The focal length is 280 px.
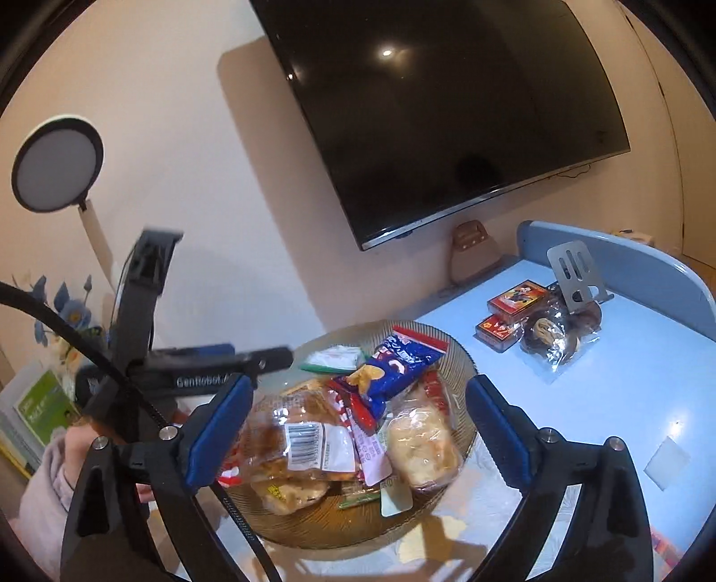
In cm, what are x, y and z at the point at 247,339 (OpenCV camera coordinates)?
(-18.6, 6.9, 44.9)

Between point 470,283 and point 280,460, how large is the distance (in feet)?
1.40

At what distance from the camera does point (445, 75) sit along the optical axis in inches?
10.95

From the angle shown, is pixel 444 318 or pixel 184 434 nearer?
pixel 184 434

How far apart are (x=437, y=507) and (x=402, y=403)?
99 millimetres

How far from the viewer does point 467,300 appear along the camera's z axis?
43.3cm

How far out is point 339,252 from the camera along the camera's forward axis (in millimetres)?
435

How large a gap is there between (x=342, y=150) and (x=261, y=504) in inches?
14.90

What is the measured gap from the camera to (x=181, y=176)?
333 millimetres

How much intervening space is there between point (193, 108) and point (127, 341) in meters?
0.39

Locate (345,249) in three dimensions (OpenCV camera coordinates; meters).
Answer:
(-0.015, -0.082, 0.436)

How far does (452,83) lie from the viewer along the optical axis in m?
0.28

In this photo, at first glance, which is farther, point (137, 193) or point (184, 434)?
point (137, 193)

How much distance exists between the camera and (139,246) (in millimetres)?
138

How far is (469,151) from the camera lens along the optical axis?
31.9cm

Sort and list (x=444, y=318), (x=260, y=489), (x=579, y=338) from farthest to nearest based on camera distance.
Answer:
(x=444, y=318) → (x=579, y=338) → (x=260, y=489)

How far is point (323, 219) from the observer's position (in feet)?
1.35

